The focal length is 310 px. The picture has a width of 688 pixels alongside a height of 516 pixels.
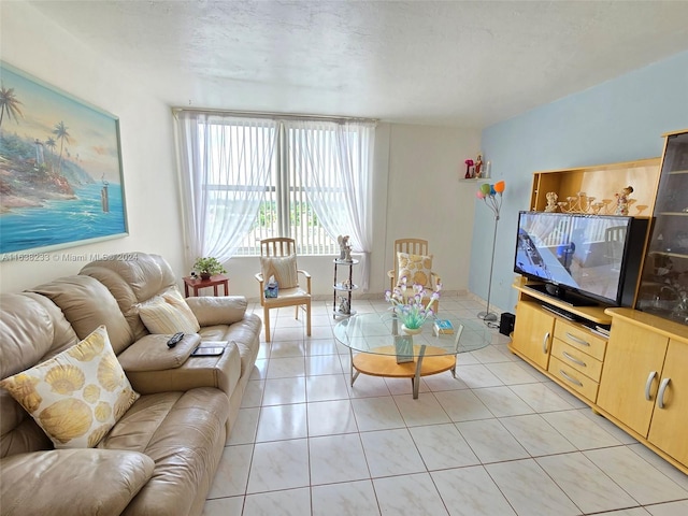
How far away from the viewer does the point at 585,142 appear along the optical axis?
2.80 m

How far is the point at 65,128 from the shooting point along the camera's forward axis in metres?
1.95

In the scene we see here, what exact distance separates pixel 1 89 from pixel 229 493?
2305mm

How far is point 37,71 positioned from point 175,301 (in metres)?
1.56

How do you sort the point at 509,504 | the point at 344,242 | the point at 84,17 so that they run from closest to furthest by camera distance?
the point at 509,504 → the point at 84,17 → the point at 344,242

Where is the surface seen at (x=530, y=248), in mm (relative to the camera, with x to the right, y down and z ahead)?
(1757, -86, 2918)

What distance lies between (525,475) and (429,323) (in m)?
1.22

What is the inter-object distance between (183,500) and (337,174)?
367 cm

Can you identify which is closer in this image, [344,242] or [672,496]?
[672,496]

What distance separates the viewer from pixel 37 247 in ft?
5.79

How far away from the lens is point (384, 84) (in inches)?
110

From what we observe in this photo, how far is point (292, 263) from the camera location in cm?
361

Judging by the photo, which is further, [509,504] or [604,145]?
[604,145]

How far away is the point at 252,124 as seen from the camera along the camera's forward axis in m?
3.87

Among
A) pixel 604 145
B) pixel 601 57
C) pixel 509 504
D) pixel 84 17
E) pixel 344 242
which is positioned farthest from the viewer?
pixel 344 242

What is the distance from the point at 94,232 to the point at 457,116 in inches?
151

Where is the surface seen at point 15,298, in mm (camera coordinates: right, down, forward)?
(-1444, 177, 1361)

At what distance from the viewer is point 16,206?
1.64m

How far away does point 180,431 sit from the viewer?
54.6 inches

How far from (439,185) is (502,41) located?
98.6 inches

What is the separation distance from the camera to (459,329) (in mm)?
2615

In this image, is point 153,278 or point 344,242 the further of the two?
point 344,242

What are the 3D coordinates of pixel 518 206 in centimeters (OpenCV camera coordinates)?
(203, -59, 360)
